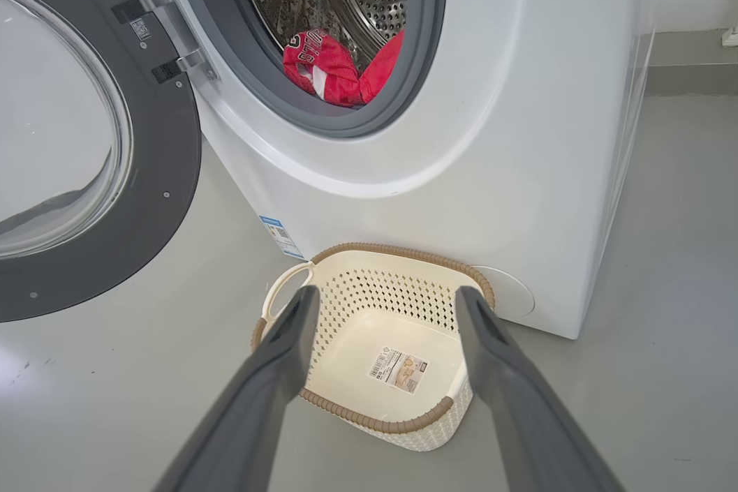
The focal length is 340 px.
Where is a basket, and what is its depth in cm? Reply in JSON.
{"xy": [387, 372], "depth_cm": 48.6}
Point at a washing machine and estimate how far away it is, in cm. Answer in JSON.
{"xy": [468, 169], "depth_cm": 33.0}
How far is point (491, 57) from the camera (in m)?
0.259
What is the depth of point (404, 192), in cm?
40.1
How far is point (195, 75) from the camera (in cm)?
46.1
